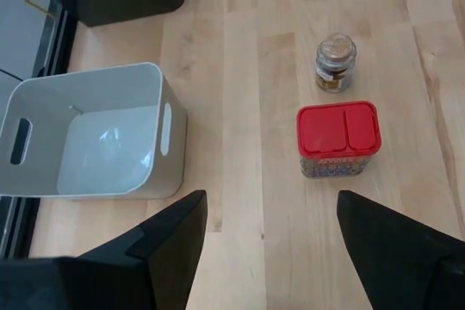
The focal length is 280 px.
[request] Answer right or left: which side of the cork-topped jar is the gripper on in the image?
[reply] left
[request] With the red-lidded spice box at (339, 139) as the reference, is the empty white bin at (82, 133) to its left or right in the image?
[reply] left
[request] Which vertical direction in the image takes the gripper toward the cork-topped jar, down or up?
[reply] up
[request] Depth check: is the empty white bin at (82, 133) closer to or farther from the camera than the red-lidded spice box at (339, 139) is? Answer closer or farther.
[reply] farther
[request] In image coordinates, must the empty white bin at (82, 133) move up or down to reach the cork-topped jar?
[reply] up
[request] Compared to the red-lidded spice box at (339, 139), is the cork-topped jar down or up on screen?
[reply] up
